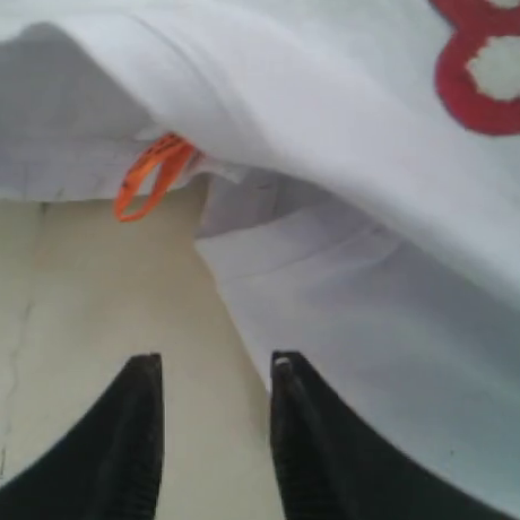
So, are my fingers currently left of the orange tag near [170, 153]?
no

left or right: the white fabric near [36, 93] position relative to gripper in the image?
left

With a forward move of 10 centimeters, do the fingertips end up beyond where they'd be level with the white fabric near [36, 93]?
no

